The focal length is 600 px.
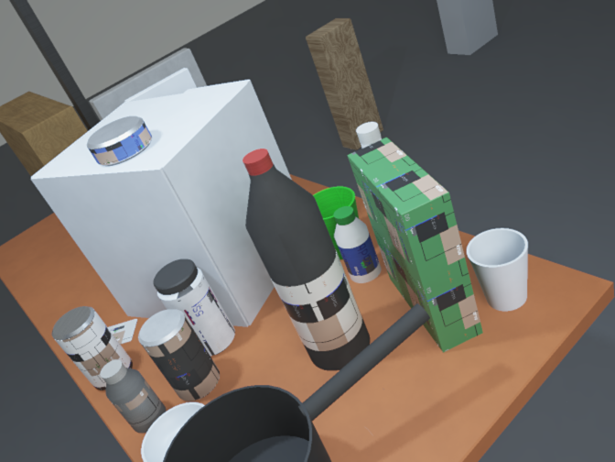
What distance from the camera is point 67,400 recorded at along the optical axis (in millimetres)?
1990

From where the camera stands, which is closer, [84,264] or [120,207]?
[120,207]

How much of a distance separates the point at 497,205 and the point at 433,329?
139.9cm

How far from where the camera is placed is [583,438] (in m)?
1.286

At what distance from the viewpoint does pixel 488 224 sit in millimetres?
1974

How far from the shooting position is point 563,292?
762mm

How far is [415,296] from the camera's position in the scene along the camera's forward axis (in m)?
0.758

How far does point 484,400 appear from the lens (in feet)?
2.222

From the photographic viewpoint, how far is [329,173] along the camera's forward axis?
8.563 feet

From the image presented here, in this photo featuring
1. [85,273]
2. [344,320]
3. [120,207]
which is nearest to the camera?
[344,320]

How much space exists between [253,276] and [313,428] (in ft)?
1.160

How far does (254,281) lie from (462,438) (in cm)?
41.0

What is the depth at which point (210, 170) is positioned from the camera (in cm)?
84.7

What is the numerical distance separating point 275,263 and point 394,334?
0.523 feet

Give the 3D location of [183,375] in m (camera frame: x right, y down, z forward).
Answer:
(-0.165, 0.193, 0.802)

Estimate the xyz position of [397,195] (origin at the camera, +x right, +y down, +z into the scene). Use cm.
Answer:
(10.1, -3.9, 66.2)

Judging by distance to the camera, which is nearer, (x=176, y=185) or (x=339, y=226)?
(x=176, y=185)
